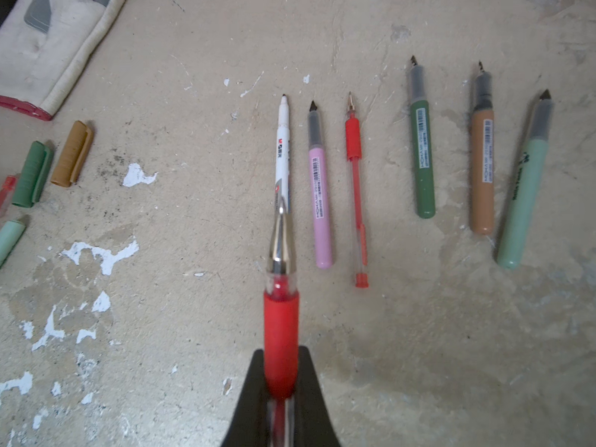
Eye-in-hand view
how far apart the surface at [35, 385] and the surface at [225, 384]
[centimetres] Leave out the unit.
14.2
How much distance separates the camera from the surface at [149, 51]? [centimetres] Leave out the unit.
23.6
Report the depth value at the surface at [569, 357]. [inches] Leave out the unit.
6.0
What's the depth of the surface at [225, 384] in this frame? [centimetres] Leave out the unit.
15.6
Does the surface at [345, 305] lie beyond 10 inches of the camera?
No.
